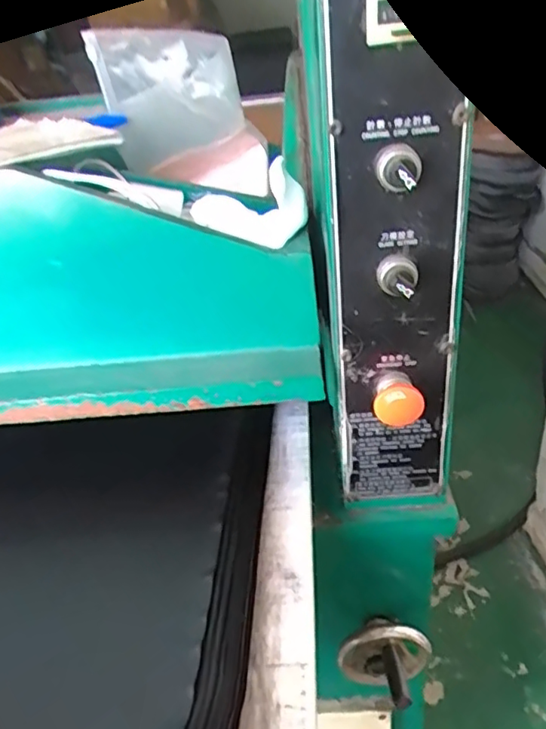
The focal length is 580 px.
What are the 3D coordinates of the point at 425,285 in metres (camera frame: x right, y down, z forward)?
(0.116, -0.060, 0.444)

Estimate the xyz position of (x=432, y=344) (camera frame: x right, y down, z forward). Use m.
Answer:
(0.129, -0.016, 0.470)

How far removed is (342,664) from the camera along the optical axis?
2.074 feet

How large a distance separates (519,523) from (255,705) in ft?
5.070

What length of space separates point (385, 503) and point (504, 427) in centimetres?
193.8

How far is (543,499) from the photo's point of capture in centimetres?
158.2

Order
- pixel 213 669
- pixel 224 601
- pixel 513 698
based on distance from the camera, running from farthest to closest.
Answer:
pixel 513 698, pixel 224 601, pixel 213 669

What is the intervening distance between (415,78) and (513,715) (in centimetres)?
140.6

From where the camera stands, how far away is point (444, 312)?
0.456 metres

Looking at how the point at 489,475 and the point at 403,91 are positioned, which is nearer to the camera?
the point at 403,91

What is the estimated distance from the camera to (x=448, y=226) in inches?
16.55

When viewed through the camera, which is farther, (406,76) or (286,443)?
(286,443)

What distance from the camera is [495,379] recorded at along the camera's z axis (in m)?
2.391

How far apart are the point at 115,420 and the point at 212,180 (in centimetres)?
32.1

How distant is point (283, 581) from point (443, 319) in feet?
0.791

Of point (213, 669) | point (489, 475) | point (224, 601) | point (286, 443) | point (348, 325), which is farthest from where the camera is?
point (489, 475)

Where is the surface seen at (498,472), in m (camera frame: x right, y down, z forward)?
(0.837, 0.398, 2.159)

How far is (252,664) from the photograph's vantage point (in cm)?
40.1

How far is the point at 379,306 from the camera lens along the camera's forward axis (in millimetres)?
452

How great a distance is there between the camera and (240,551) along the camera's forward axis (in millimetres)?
454

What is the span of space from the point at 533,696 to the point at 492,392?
1.260m

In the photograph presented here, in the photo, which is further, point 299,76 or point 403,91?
point 299,76

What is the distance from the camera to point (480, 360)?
2.406 metres
